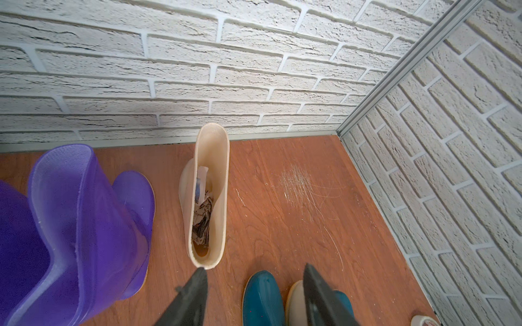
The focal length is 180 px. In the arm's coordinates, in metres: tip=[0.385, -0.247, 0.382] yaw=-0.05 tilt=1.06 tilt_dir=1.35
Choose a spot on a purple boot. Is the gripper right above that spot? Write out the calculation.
Purple boot: pixel (93, 219)
Spot straight below the gripper: (205, 287)
Offset right in the picture ~ -0.131 m
Offset up in the picture ~ 0.046 m
Picture right, in the arm's axes = (cos(yaw), sin(yaw)) = (cos(-0.05), sin(-0.05)) = (0.999, -0.050)
Picture up, in the arm's axes = (-sin(yaw), cos(yaw)) = (0.050, 0.999)
Move = offset right * picture right + offset up * picture up = -0.131 * (0.999, -0.050) + 0.046 * (0.050, 0.999) = (-0.129, 0.053) m
Target = tip + move = (0.385, -0.247) + (-0.129, 0.053) = (0.256, -0.194) m
Length of the move = sqrt((-0.129)**2 + 0.053**2) = 0.139 m
Lined up (within 0.02 m)? 0.139 >= 0.02, so no
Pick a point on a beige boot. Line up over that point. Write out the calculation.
Beige boot: pixel (213, 144)
Spot straight below the gripper: (205, 287)
Offset right in the picture ~ -0.032 m, after correcting for the viewing angle (in raw pixels, the point is right of the landing spot)
Offset up in the picture ~ 0.162 m
Picture right, in the arm's axes = (cos(yaw), sin(yaw)) = (cos(-0.05), sin(-0.05)) = (0.999, -0.050)
Picture up, in the arm's axes = (-sin(yaw), cos(yaw)) = (0.050, 0.999)
Move = offset right * picture right + offset up * picture up = -0.032 * (0.999, -0.050) + 0.162 * (0.050, 0.999) = (-0.024, 0.163) m
Target = tip + move = (0.385, -0.247) + (-0.024, 0.163) = (0.361, -0.084) m
Length of the move = sqrt((-0.024)**2 + 0.163**2) = 0.165 m
Lined up to begin with (within 0.02 m)? 0.165 >= 0.02, so no
